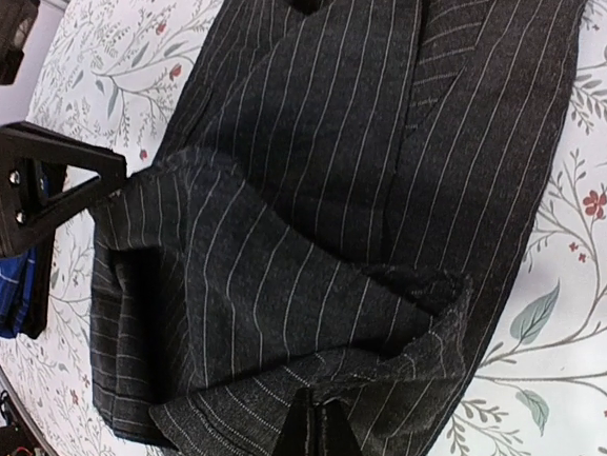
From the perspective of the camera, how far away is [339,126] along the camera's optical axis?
0.531ft

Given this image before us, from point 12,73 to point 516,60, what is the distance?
278 mm

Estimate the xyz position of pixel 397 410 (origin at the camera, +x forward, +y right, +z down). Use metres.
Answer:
(0.126, 0.036, 0.072)

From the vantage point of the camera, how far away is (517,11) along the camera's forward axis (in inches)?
5.21

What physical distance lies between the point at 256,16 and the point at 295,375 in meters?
0.20

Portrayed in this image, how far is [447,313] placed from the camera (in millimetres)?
114

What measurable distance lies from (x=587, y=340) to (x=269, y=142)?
18.1 cm

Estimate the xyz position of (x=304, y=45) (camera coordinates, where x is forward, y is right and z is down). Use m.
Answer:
(0.170, 0.000, -0.094)

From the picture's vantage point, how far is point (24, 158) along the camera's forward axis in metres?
0.14

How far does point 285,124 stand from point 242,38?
8.4 centimetres

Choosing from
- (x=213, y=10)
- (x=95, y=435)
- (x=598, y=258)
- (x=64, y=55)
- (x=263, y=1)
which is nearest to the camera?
(x=598, y=258)

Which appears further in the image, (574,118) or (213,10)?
(213,10)

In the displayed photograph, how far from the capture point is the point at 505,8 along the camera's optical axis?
13.6cm

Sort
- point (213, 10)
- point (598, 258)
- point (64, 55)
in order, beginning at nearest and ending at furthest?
point (598, 258)
point (213, 10)
point (64, 55)

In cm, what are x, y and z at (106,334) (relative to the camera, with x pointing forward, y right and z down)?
(18.8, -11.8, 6.4)

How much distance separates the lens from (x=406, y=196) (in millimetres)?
158

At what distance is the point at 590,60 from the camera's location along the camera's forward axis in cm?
12.8

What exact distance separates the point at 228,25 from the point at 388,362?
0.25 metres

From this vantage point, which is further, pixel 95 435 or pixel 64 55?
pixel 64 55

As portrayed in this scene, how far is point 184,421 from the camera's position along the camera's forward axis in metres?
0.13

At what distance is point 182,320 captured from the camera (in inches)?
7.36

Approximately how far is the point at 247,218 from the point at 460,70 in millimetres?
119

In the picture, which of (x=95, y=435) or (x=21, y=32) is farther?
(x=95, y=435)
